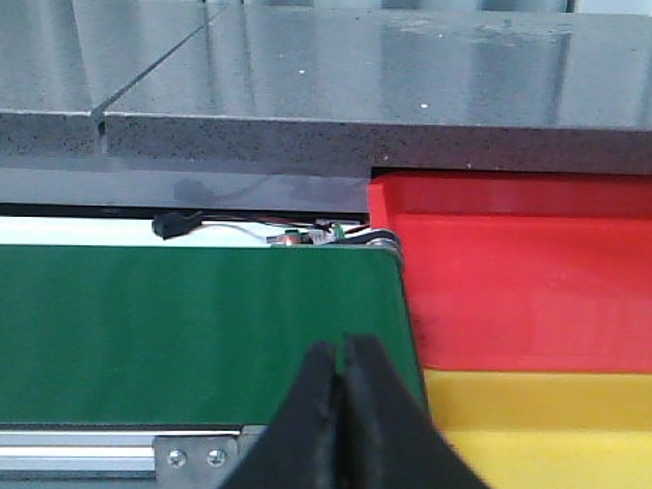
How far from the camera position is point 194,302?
1.181 ft

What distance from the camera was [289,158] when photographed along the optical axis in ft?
1.876

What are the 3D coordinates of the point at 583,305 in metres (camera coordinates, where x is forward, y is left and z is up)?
(0.484, -0.177, -0.042)

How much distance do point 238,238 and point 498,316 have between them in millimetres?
223

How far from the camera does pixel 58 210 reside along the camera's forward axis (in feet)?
2.020

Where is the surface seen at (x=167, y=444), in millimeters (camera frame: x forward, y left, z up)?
(283, 62, -79)

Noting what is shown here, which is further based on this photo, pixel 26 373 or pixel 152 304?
pixel 152 304

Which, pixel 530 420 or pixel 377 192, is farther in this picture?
pixel 377 192

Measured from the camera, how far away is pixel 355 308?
35.8cm

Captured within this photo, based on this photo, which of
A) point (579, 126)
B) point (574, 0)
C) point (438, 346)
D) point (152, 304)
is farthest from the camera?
point (574, 0)

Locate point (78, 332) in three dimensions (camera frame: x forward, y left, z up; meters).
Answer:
(0.336, 0.117, -0.041)

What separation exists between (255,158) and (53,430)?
12.86 inches

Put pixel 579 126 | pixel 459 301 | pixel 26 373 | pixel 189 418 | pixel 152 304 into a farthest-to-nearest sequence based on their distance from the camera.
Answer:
pixel 579 126, pixel 459 301, pixel 152 304, pixel 26 373, pixel 189 418

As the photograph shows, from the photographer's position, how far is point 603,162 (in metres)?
0.561

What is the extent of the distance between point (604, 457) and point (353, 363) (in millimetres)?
306

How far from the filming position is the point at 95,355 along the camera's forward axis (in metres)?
0.321

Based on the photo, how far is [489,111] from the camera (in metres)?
0.587

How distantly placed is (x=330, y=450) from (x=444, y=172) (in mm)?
515

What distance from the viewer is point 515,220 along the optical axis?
592 mm

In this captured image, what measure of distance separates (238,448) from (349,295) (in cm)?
11.1

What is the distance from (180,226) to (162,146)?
6.8 centimetres

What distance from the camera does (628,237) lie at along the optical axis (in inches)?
22.45

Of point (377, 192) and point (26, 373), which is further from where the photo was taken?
point (377, 192)
